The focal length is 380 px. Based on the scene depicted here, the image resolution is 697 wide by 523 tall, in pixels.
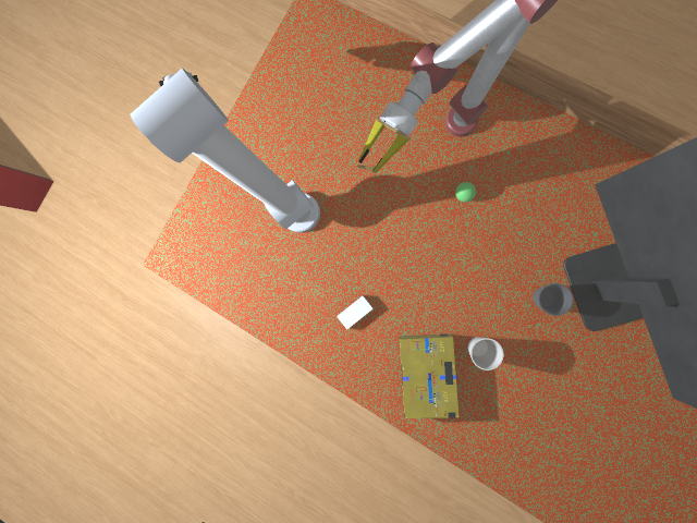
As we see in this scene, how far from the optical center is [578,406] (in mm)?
1070

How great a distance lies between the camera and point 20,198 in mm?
2212

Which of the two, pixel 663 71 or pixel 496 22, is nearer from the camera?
pixel 496 22

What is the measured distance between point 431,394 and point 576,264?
0.556m

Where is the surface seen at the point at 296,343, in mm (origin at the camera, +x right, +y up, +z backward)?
(-161, -255, -1173)

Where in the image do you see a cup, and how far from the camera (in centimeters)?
(553, 299), 108.7 centimeters

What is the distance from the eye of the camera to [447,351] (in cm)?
105.6

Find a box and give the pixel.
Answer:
(428, 376)

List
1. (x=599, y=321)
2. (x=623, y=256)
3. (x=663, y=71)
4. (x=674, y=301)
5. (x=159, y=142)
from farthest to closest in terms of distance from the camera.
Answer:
(x=663, y=71)
(x=599, y=321)
(x=623, y=256)
(x=674, y=301)
(x=159, y=142)

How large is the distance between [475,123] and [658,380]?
0.884m

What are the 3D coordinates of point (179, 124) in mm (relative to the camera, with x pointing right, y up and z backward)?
(-242, 196, -541)

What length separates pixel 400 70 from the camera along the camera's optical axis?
1173 millimetres

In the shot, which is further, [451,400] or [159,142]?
[451,400]

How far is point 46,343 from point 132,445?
819 millimetres

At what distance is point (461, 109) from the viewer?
3.320 feet

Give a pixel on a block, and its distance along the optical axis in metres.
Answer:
[355, 312], 1.127 metres

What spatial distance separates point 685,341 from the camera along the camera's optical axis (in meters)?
0.814

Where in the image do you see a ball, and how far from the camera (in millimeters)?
(465,192), 1078 millimeters

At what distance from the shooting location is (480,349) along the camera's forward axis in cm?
110.4

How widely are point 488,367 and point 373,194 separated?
1.953 ft

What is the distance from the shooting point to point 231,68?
2.242 m
